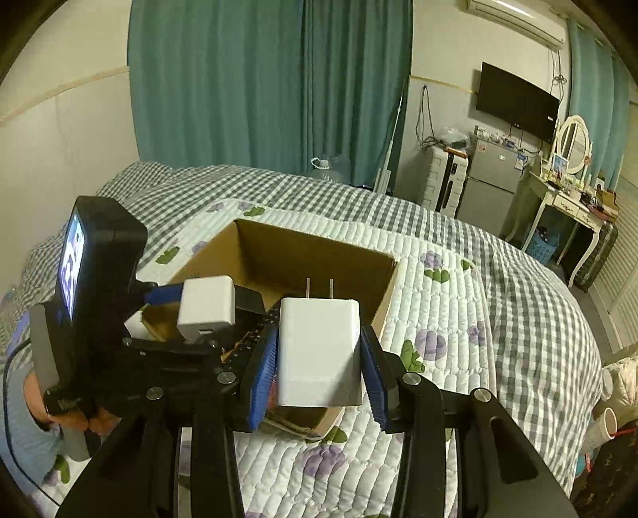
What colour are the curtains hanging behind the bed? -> The curtains are teal green.
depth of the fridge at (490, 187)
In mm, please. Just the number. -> 1351
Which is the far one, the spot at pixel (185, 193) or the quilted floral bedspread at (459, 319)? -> spot at pixel (185, 193)
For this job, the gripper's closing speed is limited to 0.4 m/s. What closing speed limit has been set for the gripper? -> 0.4 m/s
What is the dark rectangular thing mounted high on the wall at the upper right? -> A flat-screen TV
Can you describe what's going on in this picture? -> A black gripper holds a white plug adapter above a bed with a checked cover and a floral quilt, where an open cardboard box sits, with curtains, a TV and a dressing table in the background.
